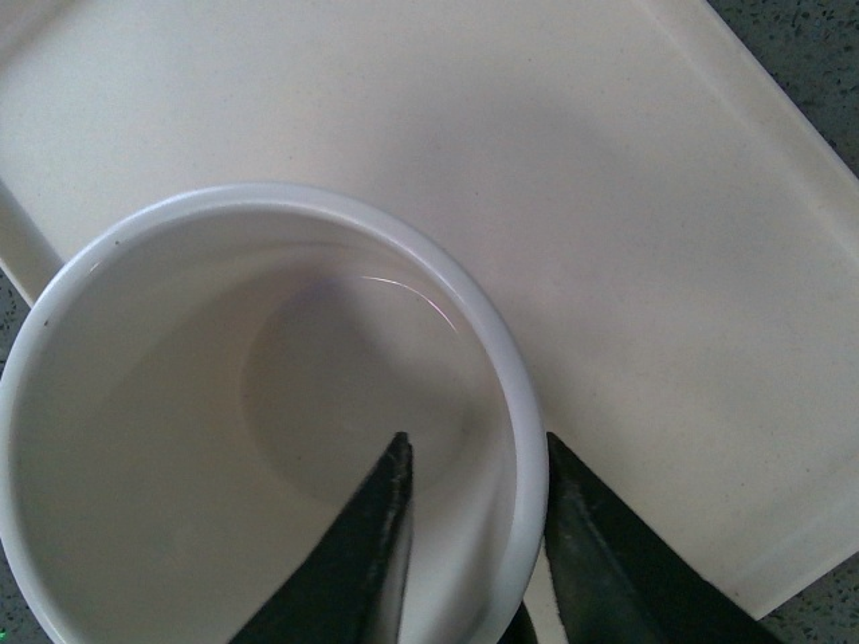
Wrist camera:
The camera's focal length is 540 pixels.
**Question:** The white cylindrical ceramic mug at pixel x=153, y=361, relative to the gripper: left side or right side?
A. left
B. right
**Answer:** A. left

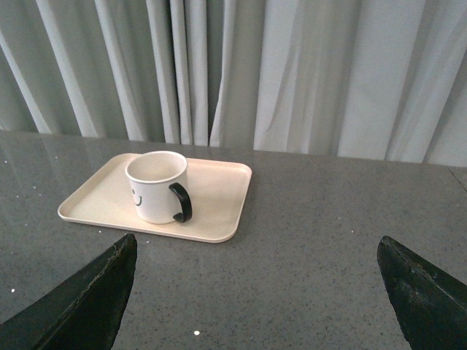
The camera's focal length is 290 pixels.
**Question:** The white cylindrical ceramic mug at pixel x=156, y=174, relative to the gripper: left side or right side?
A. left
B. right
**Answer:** A. left

